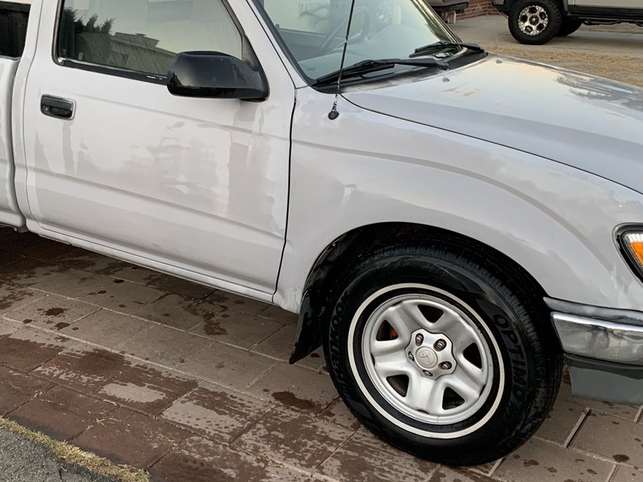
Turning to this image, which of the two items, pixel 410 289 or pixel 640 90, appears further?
pixel 640 90

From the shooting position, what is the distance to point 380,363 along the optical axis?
3620 mm

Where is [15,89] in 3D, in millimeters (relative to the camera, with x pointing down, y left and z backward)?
(-717, 1447, -4256)

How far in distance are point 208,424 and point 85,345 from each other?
0.97 metres

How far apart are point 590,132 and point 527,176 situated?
406 millimetres

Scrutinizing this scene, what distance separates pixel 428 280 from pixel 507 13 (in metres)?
14.7

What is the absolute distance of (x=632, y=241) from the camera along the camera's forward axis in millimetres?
3085

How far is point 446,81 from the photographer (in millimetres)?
3887

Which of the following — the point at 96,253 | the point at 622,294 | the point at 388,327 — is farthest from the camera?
the point at 96,253

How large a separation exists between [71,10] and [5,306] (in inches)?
65.5

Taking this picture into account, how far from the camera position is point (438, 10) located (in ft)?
60.9

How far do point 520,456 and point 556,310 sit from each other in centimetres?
80

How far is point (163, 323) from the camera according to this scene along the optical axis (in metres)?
4.71

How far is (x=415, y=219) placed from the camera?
3.35m

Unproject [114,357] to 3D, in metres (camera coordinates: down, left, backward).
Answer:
(0.55, 0.98, -4.32)

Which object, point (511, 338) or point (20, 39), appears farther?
point (20, 39)

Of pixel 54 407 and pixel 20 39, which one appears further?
pixel 20 39

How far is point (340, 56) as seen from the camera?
153 inches

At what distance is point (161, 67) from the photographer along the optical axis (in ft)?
12.9

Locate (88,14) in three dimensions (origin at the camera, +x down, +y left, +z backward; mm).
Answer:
(-1036, 1063, -4144)

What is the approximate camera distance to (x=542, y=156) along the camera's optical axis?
3.22 meters

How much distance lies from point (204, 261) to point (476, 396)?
4.16 ft

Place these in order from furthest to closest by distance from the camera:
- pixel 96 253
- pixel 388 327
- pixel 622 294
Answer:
pixel 96 253
pixel 388 327
pixel 622 294
